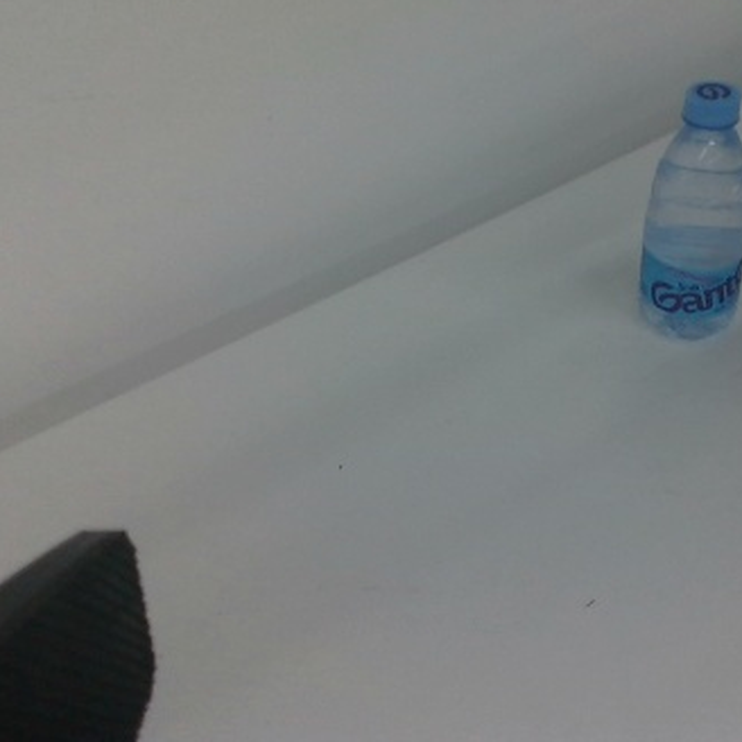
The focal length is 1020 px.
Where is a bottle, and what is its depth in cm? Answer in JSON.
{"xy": [695, 229], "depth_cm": 60.0}
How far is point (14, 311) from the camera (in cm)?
60.2
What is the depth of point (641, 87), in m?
0.836
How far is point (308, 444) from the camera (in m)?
0.594
